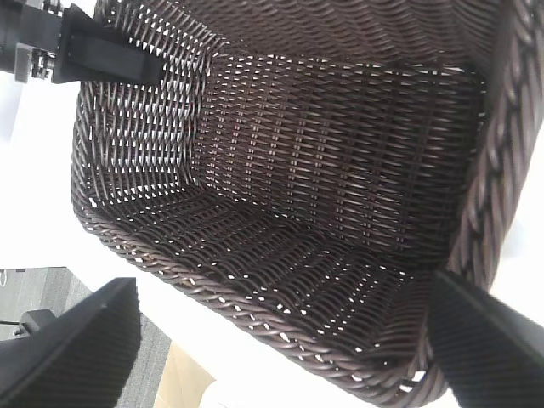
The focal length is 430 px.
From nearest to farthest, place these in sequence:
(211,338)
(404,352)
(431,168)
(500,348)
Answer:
(500,348) → (404,352) → (431,168) → (211,338)

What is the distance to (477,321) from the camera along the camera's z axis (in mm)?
94

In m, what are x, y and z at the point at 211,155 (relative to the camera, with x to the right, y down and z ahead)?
(-0.055, -0.035, 0.383)

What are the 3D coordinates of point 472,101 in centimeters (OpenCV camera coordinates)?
(11.8, -5.6, 26.2)

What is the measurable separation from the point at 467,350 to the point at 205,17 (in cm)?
30.9

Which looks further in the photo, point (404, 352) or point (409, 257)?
point (409, 257)

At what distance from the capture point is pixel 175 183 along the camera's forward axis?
1.263 feet

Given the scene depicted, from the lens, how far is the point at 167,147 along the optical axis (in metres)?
0.376

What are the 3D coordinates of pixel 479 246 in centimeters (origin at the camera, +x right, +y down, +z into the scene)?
(7.1, 1.8, 15.2)

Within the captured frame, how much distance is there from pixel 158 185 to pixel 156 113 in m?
0.061

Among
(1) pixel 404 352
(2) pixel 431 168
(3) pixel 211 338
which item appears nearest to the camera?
(1) pixel 404 352

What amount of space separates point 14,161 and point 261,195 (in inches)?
22.04

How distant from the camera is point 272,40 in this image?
0.331m

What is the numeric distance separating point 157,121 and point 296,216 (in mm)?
143

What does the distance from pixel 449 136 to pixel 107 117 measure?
9.62 inches

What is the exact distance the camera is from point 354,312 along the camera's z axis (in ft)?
0.737

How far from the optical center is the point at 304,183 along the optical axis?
0.327m

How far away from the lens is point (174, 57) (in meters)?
0.363

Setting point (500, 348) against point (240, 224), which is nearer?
point (500, 348)

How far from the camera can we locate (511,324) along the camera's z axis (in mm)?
87

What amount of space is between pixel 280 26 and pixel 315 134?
0.079 m

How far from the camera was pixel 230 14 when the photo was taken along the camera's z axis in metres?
0.316
